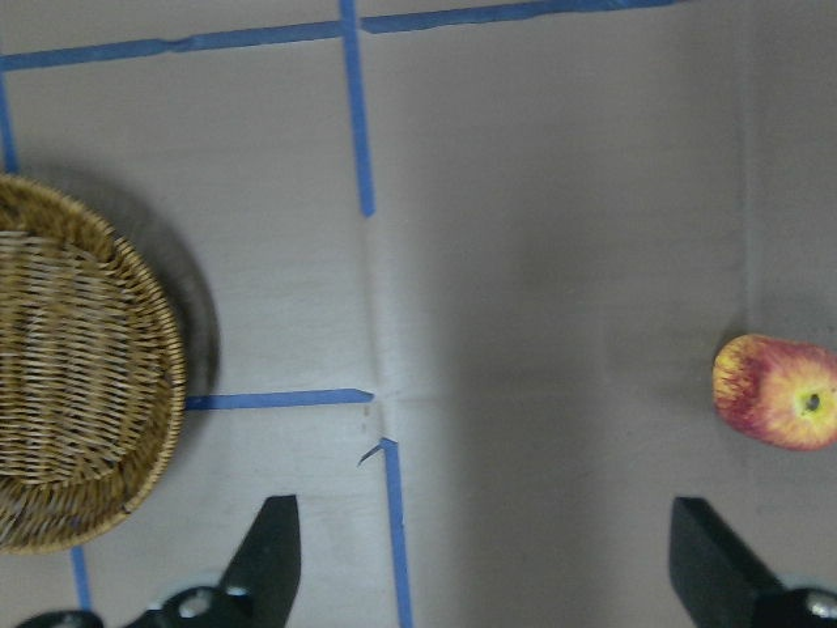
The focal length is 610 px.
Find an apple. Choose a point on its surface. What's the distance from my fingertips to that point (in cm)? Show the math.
Where the fingertips would meet: pixel (473, 461), depth: about 15.9 cm
Apple: pixel (774, 385), depth: about 33.4 cm
Ahead = object depth - fingertip depth = 33.4 - 15.9 = 17.5 cm
Right of the fingertips: about 17.8 cm
Down from the fingertips: about 0.1 cm
Straight-line distance = sqrt(ahead^2 + right^2 + down^2) = sqrt(17.5^2 + 17.8^2 + 0.1^2) = 25.0 cm
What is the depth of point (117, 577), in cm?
44.5
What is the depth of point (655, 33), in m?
0.368
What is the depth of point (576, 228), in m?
0.388
